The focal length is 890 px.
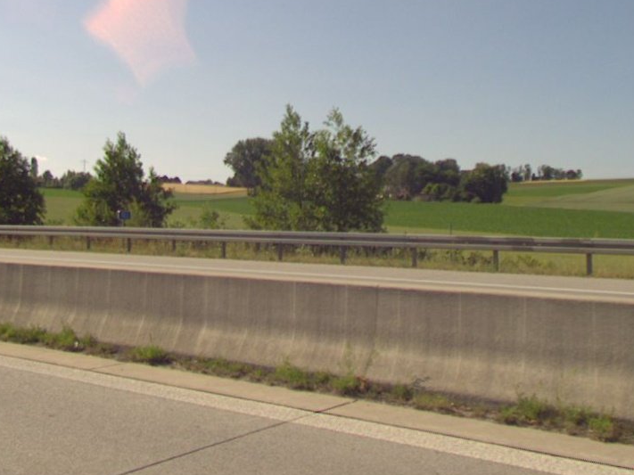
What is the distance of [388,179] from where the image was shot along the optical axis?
93.9ft

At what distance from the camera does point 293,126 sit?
96.4 feet

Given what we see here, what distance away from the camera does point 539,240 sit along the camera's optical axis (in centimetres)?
1948

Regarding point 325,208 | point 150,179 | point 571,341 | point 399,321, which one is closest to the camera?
point 571,341

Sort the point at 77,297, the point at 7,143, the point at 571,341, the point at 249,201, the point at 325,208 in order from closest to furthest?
the point at 571,341 < the point at 77,297 < the point at 325,208 < the point at 249,201 < the point at 7,143

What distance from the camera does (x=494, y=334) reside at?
21.5 ft

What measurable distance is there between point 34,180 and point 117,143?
20.4 ft

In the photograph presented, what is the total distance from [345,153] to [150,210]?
411 inches

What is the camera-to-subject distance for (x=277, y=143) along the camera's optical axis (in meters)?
29.1

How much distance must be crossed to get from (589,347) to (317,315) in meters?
2.21

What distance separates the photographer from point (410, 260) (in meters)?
22.2

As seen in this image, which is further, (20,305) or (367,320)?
(20,305)

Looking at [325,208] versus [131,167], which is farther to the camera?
[131,167]

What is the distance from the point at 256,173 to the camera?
28.8 metres

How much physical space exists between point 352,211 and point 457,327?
69.5 ft

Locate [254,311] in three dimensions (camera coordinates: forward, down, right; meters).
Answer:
(7.82, 0.63, -0.56)

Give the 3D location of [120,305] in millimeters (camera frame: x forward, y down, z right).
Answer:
(8812, 663, -1972)

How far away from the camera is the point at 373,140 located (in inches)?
1136

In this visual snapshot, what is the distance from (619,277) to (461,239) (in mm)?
3396

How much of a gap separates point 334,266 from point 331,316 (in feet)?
48.6

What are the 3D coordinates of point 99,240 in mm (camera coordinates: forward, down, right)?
(27770, 73, -6920)

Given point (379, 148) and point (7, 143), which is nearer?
point (379, 148)

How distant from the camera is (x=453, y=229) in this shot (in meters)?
23.4
